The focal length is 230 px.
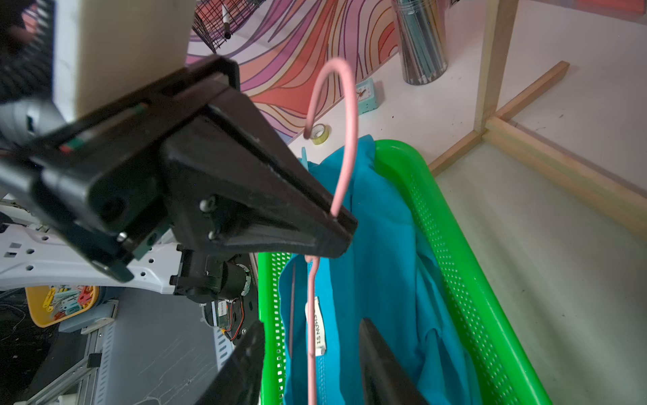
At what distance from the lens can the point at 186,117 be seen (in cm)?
8.4

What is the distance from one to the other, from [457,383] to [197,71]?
30.2cm

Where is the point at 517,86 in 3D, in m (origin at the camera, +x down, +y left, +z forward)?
(-0.178, -0.339, 0.372)

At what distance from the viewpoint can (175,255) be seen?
345mm

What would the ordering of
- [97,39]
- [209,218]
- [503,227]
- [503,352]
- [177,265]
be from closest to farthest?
[97,39] < [209,218] < [503,352] < [503,227] < [177,265]

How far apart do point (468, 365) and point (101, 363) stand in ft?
2.572

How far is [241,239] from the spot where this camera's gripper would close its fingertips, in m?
0.057

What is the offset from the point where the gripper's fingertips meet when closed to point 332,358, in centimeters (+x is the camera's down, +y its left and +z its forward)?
(5.7, -0.9, 7.3)

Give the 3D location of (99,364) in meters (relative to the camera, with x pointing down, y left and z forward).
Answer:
(0.372, 0.525, 0.556)

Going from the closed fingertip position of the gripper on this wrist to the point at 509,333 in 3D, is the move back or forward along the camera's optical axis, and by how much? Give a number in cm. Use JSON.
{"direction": "forward", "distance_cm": 9.8}

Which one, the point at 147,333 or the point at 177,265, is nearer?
the point at 177,265

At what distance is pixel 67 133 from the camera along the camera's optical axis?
70 millimetres

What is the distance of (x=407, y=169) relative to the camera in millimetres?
316

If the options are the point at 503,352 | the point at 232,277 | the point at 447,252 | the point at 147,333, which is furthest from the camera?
the point at 147,333

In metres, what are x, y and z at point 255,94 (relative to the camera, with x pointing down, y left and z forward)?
(-0.240, 0.136, 0.541)

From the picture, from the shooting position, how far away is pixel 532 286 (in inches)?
10.57

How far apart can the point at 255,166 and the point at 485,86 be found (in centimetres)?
32.9

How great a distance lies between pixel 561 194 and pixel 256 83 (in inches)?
22.26

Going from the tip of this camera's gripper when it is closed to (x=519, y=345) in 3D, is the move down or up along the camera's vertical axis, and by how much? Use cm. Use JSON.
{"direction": "down", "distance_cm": 6.0}

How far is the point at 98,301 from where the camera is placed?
0.543 metres

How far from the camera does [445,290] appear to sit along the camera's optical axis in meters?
0.278

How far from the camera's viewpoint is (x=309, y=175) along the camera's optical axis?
0.333 feet

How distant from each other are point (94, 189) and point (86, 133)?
22mm

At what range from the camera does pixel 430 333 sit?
0.764ft

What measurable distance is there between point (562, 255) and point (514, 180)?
103 millimetres

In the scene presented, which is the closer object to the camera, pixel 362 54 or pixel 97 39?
pixel 97 39

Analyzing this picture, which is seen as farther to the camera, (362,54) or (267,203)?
(362,54)
